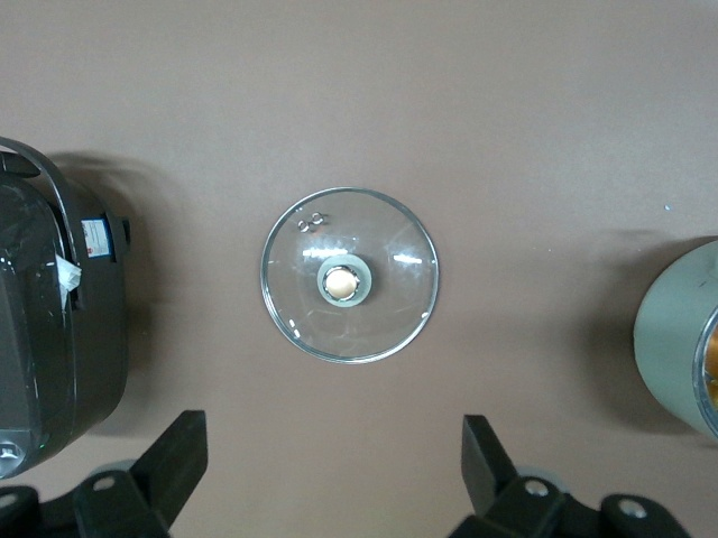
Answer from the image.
need width of the lid
In inches, please.
=> Somewhere near 9.4 in.
What is the depth value of the lid (inches)?
=> 21.1 in.
